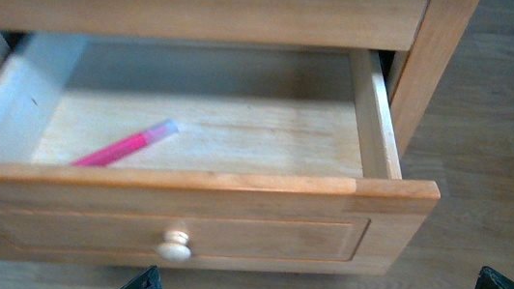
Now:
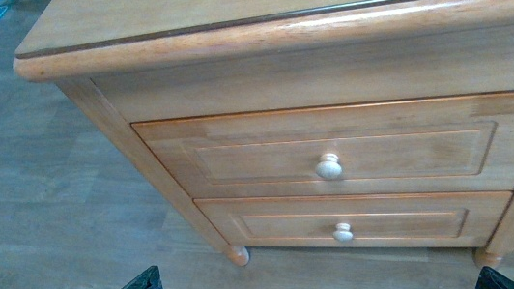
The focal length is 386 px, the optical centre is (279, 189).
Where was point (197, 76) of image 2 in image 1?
out of view
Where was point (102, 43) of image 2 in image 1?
out of view
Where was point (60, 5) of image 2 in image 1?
out of view
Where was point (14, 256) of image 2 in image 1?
out of view
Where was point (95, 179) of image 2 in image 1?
out of view
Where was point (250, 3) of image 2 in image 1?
out of view
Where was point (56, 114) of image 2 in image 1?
out of view
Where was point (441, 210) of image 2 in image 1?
hidden
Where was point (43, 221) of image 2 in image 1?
out of view
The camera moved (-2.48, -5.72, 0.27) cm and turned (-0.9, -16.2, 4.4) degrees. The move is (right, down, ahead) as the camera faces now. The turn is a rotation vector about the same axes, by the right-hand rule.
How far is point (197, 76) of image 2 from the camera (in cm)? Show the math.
In image 1: out of view, so can't triangulate
Depth: about 30.8 cm
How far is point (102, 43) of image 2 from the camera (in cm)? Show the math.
In image 1: out of view, so can't triangulate
Depth: about 28.9 cm
